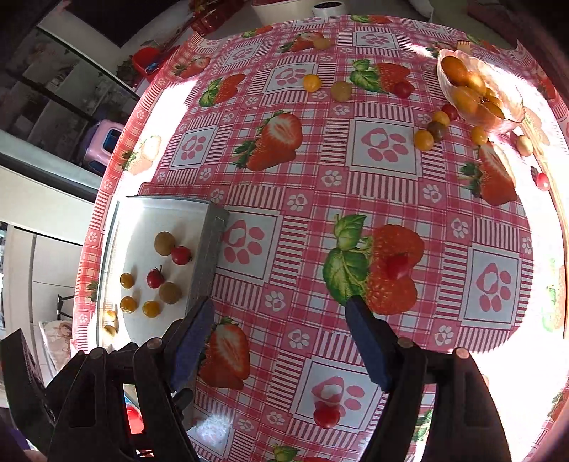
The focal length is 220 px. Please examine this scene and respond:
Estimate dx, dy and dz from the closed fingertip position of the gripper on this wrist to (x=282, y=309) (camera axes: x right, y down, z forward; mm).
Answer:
(2, 24, 61)

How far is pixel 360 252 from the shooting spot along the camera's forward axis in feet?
0.58

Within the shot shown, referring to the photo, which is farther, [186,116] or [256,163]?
[186,116]

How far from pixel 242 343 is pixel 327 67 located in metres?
0.36

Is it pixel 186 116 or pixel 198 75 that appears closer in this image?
pixel 186 116

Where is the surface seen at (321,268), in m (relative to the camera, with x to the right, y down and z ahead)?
(0.037, 0.022, 0.186)

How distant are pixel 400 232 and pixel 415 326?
0.267ft

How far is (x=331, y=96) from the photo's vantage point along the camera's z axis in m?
0.22

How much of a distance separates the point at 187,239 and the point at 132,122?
28.2 centimetres

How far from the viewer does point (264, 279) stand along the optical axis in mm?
203

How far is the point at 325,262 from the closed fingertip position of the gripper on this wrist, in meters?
0.07

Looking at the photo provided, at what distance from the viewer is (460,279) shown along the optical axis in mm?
138

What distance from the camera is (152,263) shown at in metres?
0.26

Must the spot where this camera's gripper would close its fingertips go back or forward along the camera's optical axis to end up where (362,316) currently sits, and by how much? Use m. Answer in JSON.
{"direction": "back", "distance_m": 0.039}

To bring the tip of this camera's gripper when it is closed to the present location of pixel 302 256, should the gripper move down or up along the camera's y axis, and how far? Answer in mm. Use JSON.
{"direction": "up", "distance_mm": 25}

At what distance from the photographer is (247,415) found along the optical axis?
17.8 centimetres

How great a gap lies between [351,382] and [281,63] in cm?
42.6

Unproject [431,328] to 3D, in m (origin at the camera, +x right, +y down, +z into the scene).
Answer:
(0.128, 0.072, 0.140)

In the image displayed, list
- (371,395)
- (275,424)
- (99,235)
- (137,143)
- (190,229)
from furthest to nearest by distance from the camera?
(137,143), (99,235), (190,229), (275,424), (371,395)

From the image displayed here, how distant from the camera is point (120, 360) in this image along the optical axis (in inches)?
2.48

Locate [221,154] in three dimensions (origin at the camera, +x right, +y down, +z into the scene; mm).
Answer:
(-73, -113, 256)

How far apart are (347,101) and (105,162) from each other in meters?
1.53

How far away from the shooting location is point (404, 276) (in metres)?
0.16

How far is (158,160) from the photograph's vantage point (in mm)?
310

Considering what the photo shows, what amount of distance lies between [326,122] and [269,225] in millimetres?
133

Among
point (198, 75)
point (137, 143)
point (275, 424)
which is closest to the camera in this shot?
point (275, 424)

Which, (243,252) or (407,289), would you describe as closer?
(407,289)
